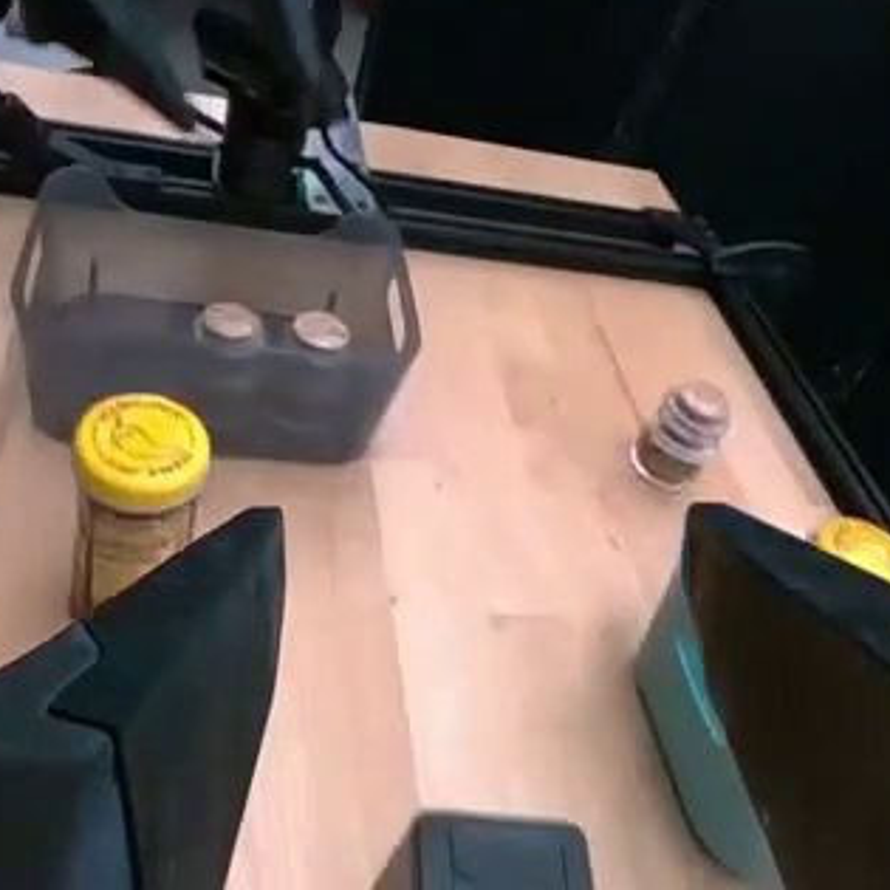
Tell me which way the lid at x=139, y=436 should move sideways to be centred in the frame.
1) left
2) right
2)
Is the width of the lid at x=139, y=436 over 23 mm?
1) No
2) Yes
2)
